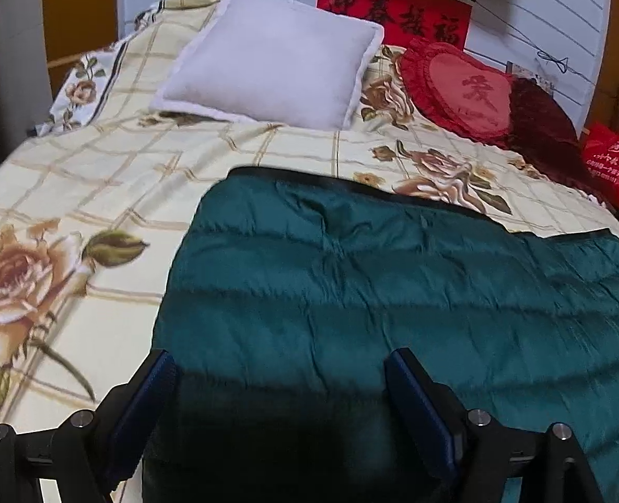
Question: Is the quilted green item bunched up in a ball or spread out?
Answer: Spread out

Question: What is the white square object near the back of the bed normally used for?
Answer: It is a pillow or cushion, used for resting the head or leaning on.

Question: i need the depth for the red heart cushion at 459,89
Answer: 0.794 metres

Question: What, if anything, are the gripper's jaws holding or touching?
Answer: They don't seem to be gripping anything, though they are over or near the green quilted fabric.

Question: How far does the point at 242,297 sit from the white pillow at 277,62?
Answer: 0.554 metres

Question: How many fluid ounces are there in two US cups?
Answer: There are 16 US fluid ounces in two US cups.

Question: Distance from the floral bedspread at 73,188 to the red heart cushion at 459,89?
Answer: 0.974 metres

